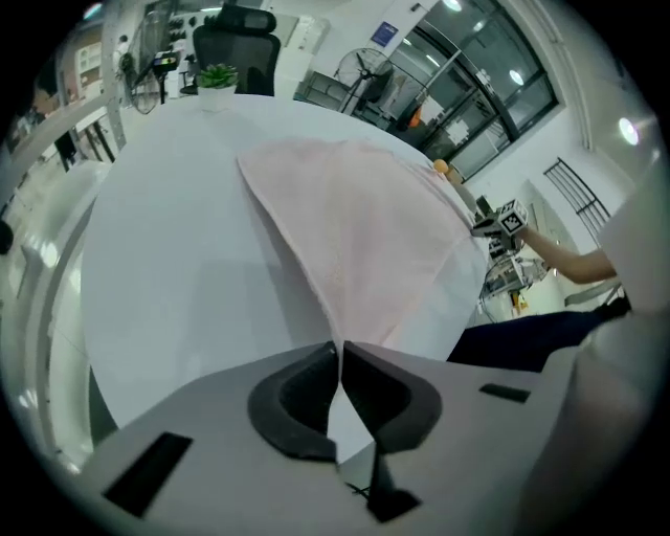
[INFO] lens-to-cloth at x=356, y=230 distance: 179 millimetres
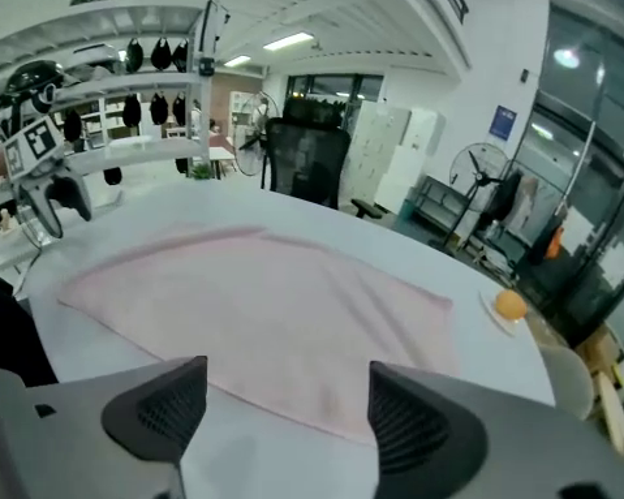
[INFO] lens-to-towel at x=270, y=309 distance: 259 millimetres
